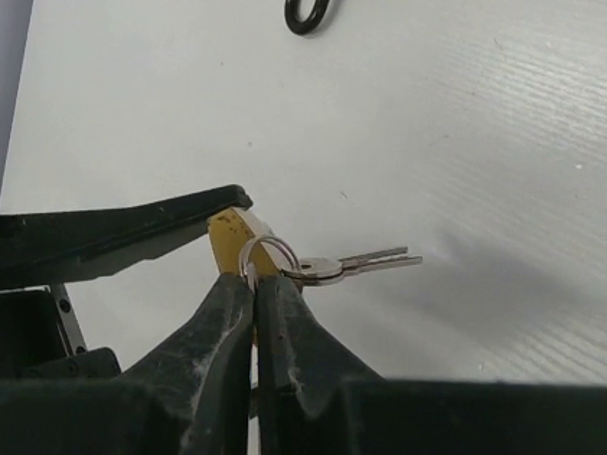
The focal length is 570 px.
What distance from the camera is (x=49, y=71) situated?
24.08 inches

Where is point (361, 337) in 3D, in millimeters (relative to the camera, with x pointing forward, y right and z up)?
(348, 35, -67)

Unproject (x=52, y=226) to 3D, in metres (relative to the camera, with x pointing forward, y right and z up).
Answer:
(0.169, -0.077, 0.000)

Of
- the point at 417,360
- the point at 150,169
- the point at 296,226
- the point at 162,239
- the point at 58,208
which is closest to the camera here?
the point at 162,239

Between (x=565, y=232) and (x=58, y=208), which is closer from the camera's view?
(x=565, y=232)

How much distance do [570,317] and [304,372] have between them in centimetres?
22.8

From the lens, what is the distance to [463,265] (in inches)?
11.95

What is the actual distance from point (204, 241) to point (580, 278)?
269mm

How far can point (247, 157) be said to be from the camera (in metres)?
0.408

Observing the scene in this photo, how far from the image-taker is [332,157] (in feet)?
1.173

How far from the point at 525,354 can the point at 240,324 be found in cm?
22.4

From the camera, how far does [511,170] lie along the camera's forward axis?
286 mm

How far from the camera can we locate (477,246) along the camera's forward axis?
299 millimetres

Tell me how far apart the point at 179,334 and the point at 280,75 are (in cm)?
31.3

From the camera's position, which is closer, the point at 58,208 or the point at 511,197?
the point at 511,197

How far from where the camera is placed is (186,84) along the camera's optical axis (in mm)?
451

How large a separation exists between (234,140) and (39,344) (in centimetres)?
24.2

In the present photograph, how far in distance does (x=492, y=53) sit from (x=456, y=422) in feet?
0.947

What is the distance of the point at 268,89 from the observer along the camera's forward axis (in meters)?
0.391

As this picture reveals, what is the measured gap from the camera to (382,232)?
0.335 m

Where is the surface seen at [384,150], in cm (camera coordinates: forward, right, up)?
(33.3, 4.7, 4.5)

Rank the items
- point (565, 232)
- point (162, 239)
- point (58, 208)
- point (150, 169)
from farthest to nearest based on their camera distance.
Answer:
point (58, 208) → point (150, 169) → point (565, 232) → point (162, 239)

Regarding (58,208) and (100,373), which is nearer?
(100,373)
